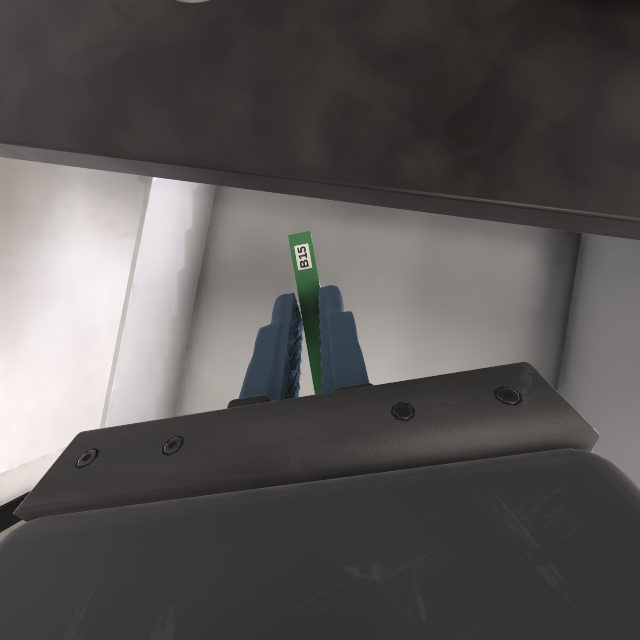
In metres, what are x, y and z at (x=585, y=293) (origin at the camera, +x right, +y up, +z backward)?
(0.295, 0.029, -0.314)

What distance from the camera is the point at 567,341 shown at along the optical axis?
32.7 centimetres

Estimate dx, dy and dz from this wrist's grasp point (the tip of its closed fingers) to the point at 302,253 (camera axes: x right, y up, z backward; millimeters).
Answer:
(-5, 30, -6)

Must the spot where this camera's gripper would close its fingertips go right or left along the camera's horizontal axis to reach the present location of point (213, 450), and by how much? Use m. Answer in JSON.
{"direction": "left", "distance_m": 0.017}

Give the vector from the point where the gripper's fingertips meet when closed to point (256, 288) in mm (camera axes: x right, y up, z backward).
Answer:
(-78, 34, -218)

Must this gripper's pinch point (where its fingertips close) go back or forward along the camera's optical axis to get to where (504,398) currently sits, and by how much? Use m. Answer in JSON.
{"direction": "back", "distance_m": 0.097}

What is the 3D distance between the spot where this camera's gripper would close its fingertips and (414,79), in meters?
0.148

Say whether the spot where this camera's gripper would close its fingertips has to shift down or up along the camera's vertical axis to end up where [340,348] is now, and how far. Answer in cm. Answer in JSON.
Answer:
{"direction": "down", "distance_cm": 1.8}

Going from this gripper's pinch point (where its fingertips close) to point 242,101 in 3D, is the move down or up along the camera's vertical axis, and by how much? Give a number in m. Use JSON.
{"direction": "up", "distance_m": 0.129}

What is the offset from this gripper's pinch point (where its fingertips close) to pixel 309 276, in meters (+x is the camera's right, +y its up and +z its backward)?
(-0.001, 0.017, -0.006)

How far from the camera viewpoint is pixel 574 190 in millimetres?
156

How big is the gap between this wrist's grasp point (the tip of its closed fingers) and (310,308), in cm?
0.5

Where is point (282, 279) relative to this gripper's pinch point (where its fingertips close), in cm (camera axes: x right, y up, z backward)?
(-4.4, 4.5, -21.5)

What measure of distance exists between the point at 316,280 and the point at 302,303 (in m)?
0.015

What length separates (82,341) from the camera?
0.687 m

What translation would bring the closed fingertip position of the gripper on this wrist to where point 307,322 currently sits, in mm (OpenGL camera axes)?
(-2, -9, -5)

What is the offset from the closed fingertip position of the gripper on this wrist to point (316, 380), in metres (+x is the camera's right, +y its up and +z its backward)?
(0.003, -0.041, -0.003)

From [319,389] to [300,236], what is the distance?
0.282 feet

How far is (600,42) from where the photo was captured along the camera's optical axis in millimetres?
158
